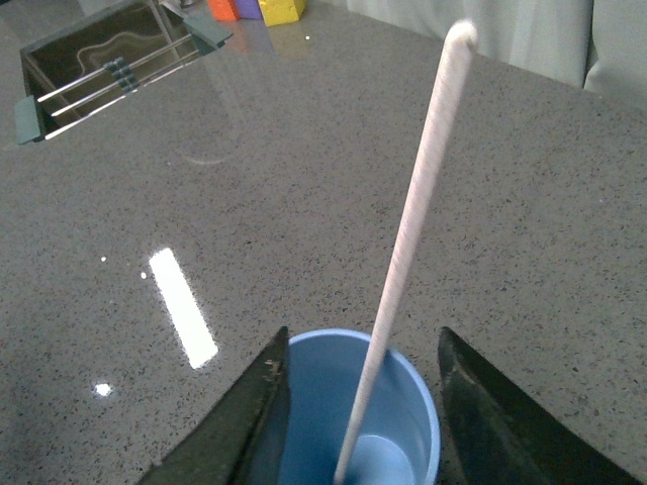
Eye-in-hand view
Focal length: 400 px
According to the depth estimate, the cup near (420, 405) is 0.14 m from the camera.
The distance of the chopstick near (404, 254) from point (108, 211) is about 0.44 m.
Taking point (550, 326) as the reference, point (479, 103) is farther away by 0.16 m.
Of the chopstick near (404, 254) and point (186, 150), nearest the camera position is the chopstick near (404, 254).
